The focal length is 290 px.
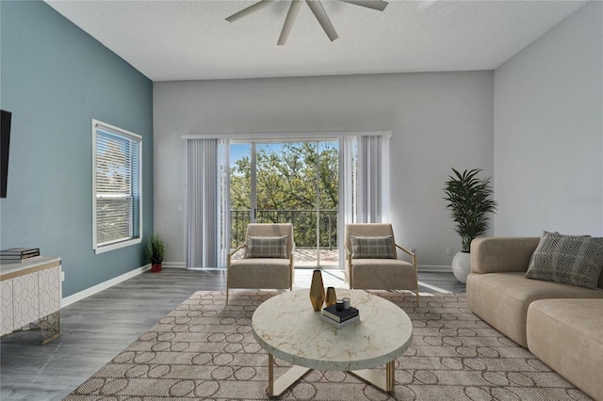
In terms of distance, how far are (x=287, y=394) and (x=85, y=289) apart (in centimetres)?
307

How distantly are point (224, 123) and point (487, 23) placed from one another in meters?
3.86

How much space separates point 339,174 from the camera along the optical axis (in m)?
4.73

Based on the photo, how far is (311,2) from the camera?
2498 millimetres

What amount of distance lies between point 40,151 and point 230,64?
2606mm

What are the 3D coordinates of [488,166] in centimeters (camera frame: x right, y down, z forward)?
(297, -55, 462)

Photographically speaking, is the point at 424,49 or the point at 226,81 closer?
the point at 424,49

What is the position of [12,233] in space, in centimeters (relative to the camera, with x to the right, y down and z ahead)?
(-261, 30, 263)

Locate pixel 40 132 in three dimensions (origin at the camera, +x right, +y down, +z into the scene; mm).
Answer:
(-2613, -685, 2922)

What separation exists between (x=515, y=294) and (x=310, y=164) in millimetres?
3330

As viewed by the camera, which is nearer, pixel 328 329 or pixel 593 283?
pixel 328 329

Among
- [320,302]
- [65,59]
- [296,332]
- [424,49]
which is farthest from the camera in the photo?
[424,49]

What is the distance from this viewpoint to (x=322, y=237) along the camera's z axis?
16.6 ft

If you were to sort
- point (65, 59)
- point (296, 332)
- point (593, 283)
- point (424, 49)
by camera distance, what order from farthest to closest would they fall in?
1. point (424, 49)
2. point (65, 59)
3. point (593, 283)
4. point (296, 332)

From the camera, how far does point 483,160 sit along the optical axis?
4.62 m

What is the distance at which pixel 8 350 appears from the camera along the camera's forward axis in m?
2.23

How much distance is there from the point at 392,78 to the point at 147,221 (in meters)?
4.65

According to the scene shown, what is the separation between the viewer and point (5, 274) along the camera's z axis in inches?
82.4

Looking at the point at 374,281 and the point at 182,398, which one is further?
the point at 374,281

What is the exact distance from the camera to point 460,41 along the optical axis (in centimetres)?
375

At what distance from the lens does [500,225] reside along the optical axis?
176 inches

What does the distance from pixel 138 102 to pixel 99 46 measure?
959mm

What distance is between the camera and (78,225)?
3.41 meters
